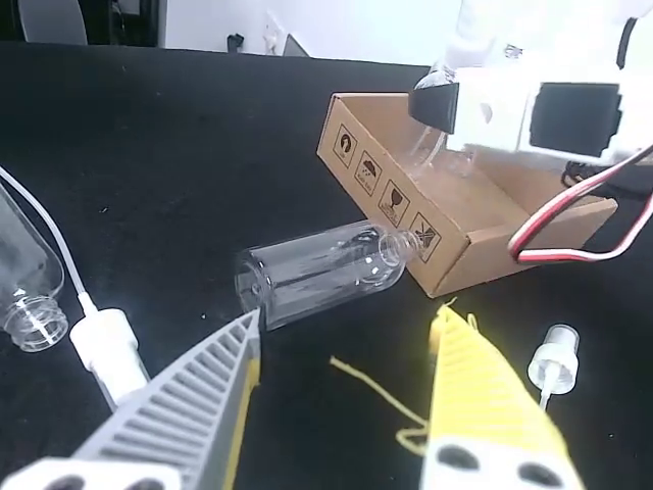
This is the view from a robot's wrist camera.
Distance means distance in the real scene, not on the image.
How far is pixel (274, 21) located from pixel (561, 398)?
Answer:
about 1.540 meters
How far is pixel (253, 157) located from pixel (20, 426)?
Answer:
about 0.228 meters
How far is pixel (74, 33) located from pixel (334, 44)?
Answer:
about 0.820 meters
